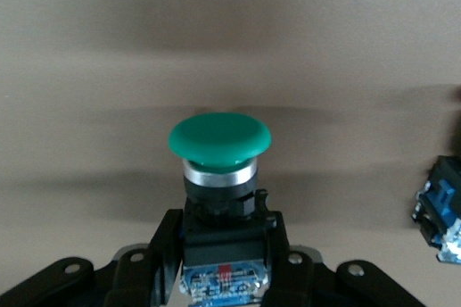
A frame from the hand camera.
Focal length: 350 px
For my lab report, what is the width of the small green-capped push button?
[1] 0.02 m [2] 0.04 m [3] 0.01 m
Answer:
2
